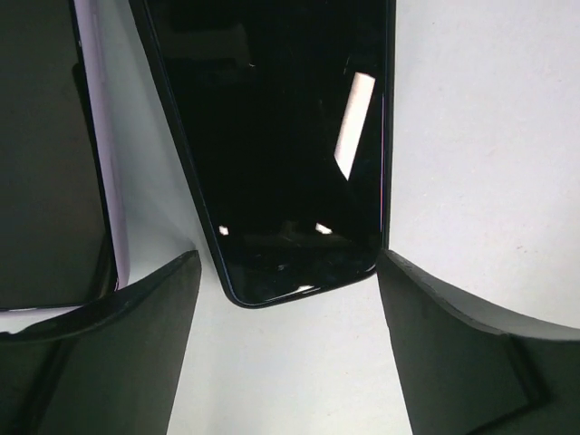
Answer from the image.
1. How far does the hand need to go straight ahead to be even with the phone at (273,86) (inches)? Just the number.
1
